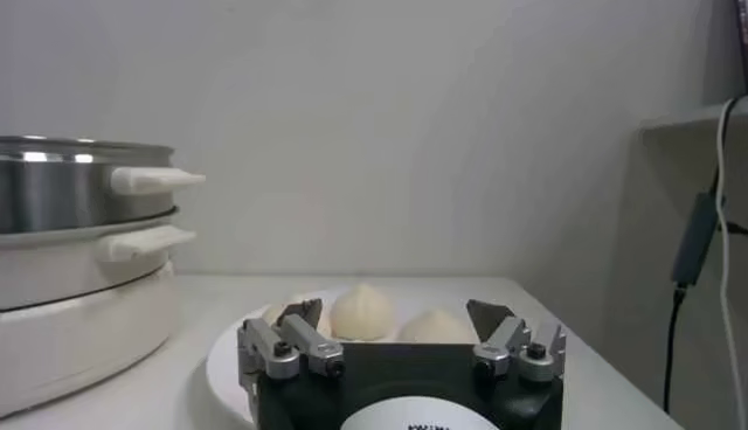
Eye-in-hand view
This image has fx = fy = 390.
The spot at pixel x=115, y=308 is 6.7 cm above the work surface.
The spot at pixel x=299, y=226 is 8.4 cm above the work surface.
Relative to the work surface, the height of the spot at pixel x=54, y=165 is 19.8 cm.
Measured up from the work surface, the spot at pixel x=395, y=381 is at 14.4 cm.
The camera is 21.3 cm above the work surface.
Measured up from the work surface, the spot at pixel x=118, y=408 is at 0.0 cm.
